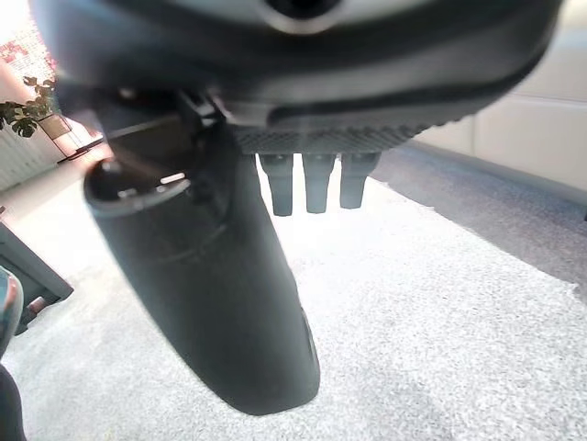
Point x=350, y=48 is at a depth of 4.4 cm.
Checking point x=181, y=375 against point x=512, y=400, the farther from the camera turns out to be point x=181, y=375.
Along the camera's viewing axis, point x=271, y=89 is 5.0 cm out.
